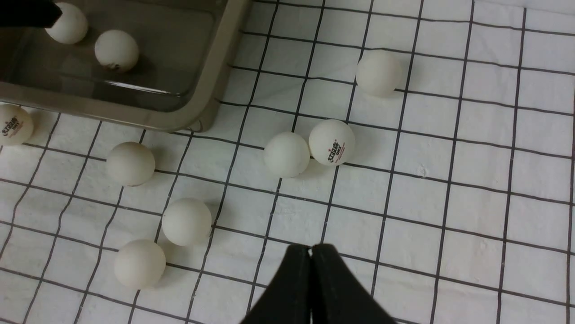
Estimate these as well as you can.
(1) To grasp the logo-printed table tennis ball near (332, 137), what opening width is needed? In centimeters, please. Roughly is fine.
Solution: 4 cm
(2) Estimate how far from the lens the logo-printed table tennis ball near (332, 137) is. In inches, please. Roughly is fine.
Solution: 13 in
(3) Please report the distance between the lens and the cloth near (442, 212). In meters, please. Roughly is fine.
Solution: 0.34 m
